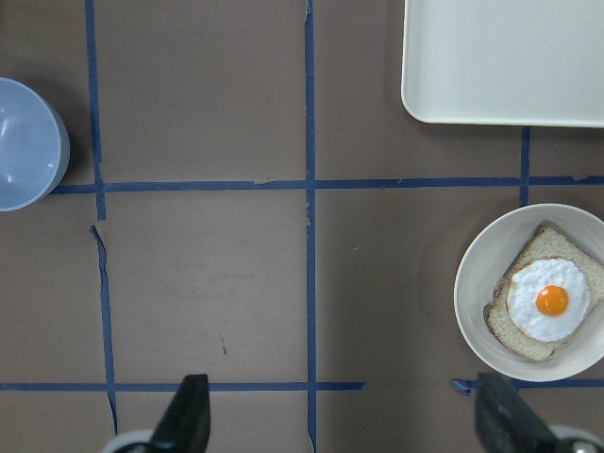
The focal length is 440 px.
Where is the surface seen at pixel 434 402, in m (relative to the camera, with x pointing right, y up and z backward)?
(0.154, -0.207, -0.519)

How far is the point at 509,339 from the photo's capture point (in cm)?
48.9

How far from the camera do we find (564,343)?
50.3 centimetres

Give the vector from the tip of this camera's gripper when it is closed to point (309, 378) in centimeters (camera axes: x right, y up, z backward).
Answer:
(-0.7, -12.1, -35.8)

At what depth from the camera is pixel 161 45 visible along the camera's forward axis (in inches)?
18.94

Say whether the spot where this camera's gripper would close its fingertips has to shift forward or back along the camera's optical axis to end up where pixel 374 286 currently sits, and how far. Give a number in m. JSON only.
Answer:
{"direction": "forward", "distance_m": 0.345}

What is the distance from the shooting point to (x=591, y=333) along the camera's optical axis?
0.49m

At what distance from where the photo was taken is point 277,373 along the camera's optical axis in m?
0.52

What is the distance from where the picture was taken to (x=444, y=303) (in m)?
0.51

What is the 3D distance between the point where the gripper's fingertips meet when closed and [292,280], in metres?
0.35

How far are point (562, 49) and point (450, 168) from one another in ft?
0.57

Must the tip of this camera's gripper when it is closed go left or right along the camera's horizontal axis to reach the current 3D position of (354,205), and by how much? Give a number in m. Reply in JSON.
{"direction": "right", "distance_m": 0.044}

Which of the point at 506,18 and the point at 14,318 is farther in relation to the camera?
the point at 14,318

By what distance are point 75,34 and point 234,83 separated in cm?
18.4

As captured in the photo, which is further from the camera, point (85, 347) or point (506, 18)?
point (85, 347)

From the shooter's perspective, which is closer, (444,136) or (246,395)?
(444,136)

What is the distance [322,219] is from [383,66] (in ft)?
0.59

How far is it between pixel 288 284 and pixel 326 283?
0.04 m

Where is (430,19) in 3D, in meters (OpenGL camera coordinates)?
(0.136, 0.226, -0.472)

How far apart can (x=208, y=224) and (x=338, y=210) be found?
150mm

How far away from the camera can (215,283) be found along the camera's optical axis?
0.51 m

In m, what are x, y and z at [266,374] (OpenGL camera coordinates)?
(-0.045, -0.173, -0.518)

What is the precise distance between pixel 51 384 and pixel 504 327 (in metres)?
0.53

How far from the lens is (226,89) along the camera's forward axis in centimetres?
48.5

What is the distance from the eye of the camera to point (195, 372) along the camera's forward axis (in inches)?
20.45
